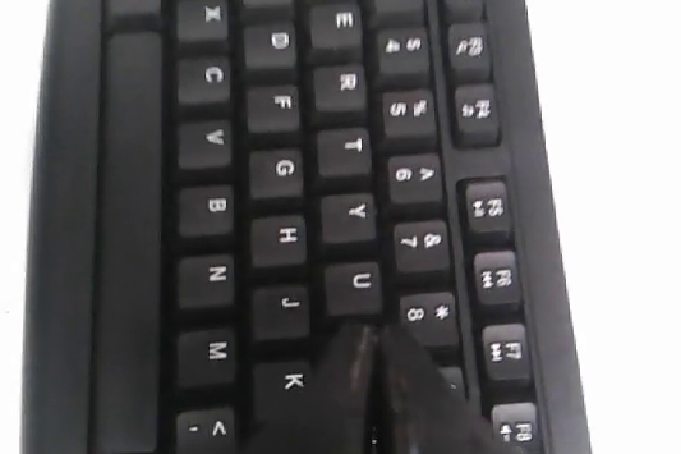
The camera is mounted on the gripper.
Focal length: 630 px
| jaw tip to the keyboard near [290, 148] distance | 81 millimetres |
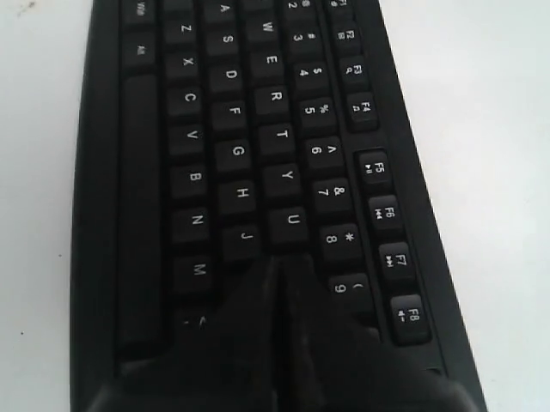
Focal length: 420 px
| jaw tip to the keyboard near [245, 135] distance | 84 millimetres |
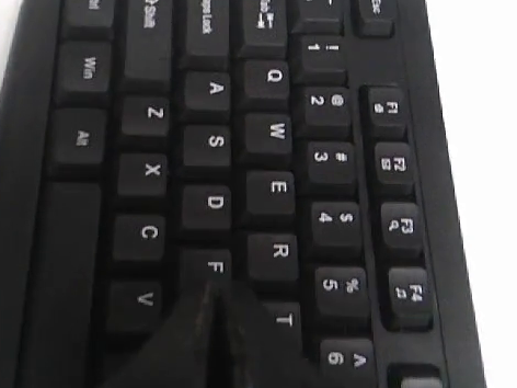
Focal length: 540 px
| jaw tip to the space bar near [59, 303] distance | 51 millimetres |
